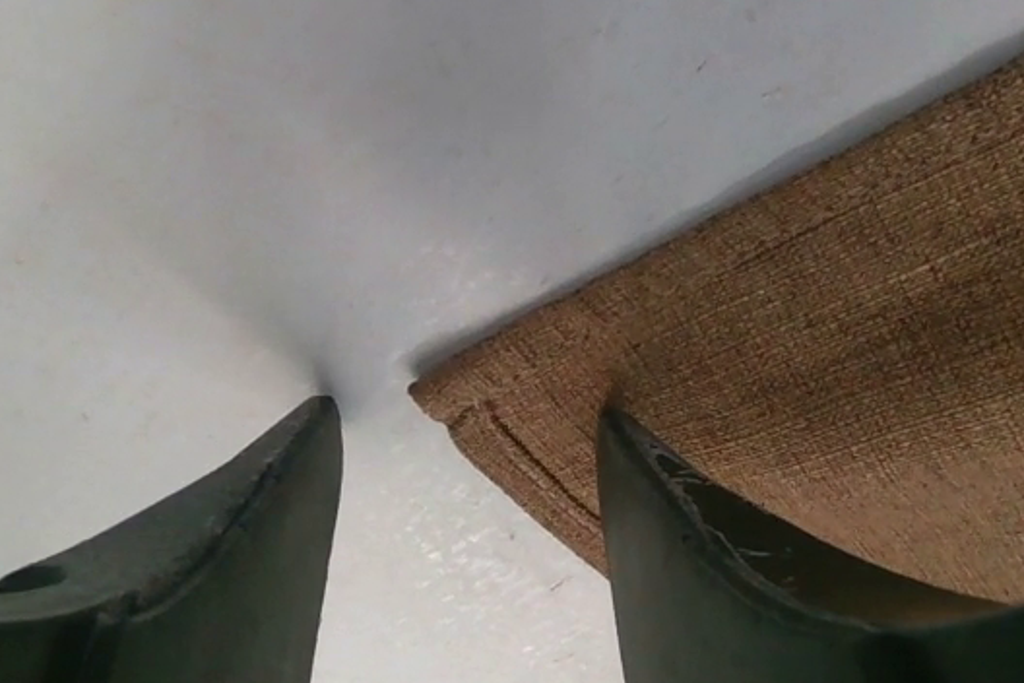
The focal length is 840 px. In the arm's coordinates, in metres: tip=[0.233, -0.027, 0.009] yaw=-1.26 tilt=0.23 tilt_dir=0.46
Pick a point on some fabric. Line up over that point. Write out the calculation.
Fabric: at (953, 348)
Spot straight below the gripper: (461, 424)
Error right in the picture ≈ 0.078 m
Error up in the picture ≈ 0.023 m
Picture right, in the arm's axes = (cos(yaw), sin(yaw)) = (cos(-1.26), sin(-1.26)) = (0.306, -0.952)
Picture up, in the arm's axes = (-sin(yaw), cos(yaw)) = (0.952, 0.306)
Move = error right × picture right + error up × picture up = 0.078 × (0.306, -0.952) + 0.023 × (0.952, 0.306) = (0.046, -0.067) m
Goal = tip + move = (0.233, -0.027) + (0.046, -0.067) = (0.279, -0.094) m
Length of the move = √(0.046² + (-0.067)²) = 0.081 m
Already lined up (within 0.02 m)? 0.081 ≥ 0.02, so no
